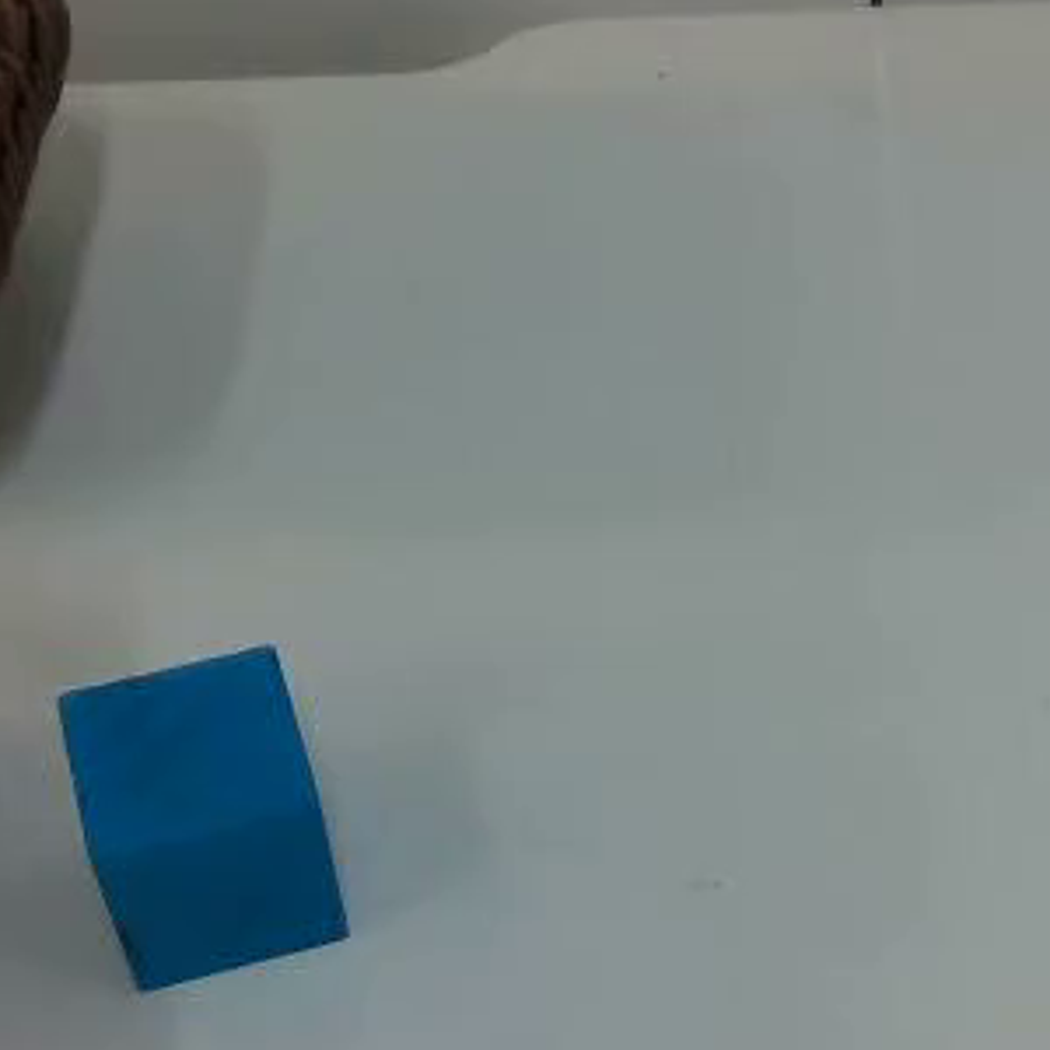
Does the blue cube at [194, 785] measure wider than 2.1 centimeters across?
Yes.
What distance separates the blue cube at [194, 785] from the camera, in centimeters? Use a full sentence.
Along the camera's viewing axis, the blue cube at [194, 785] is 44.8 centimeters out.
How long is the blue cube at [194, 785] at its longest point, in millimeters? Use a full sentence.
End to end, the blue cube at [194, 785] spans about 66 millimeters.
